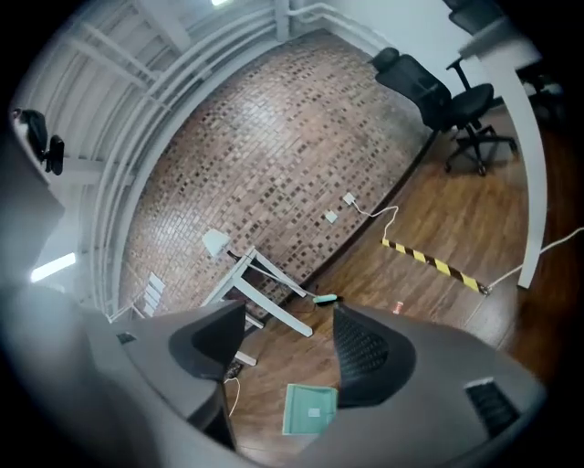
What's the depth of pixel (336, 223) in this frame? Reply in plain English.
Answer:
Pixel (336, 223) appears at a camera distance of 1293 millimetres.
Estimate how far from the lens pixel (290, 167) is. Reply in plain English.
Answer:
The range from the camera to pixel (290, 167) is 1197 millimetres.
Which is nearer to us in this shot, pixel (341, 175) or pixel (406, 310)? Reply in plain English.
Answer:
In the depth comparison of pixel (341, 175) and pixel (406, 310), the closer one is pixel (406, 310).
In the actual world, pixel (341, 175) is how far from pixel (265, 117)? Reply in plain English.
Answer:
The actual distance between pixel (341, 175) and pixel (265, 117) is close to 937 millimetres.
